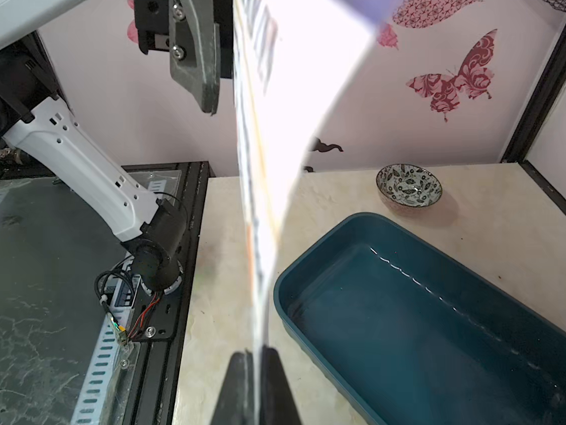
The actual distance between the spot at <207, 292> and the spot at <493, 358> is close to 42.4 centimeters.
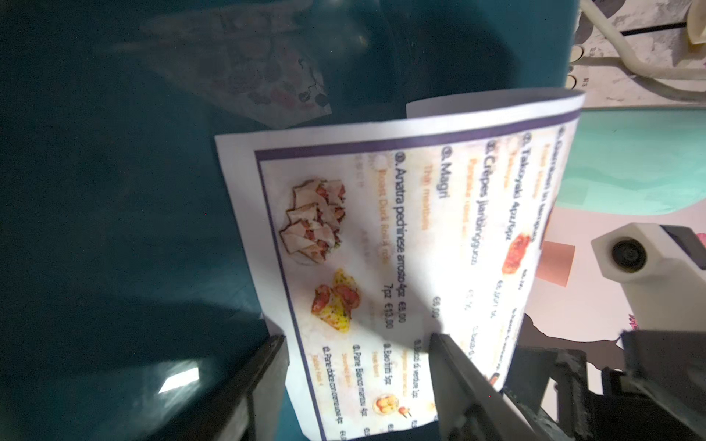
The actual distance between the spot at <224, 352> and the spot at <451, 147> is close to 9.6 centimeters.
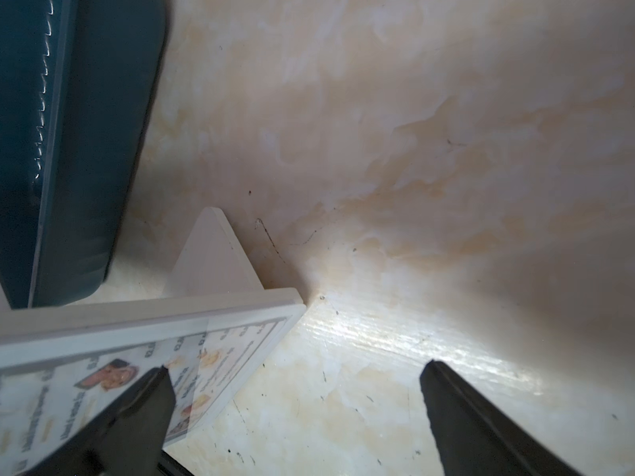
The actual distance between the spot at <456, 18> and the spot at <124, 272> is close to 34.6 centimeters.
